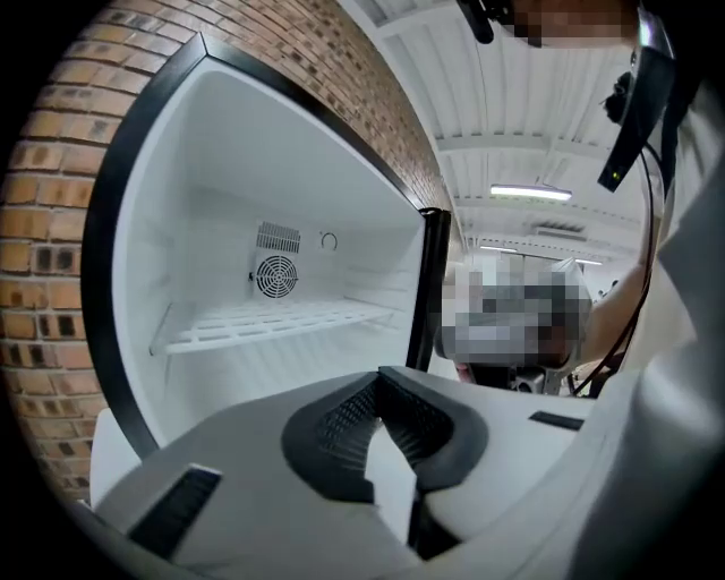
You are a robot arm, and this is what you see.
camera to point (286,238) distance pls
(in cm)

roughly 30.3 cm

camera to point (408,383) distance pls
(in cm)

roughly 8.0 cm

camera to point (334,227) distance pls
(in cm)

roughly 37.4 cm

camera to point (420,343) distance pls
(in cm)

roughly 33.6 cm

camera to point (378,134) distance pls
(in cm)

roughly 68.8 cm

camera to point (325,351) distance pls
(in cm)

roughly 43.5 cm

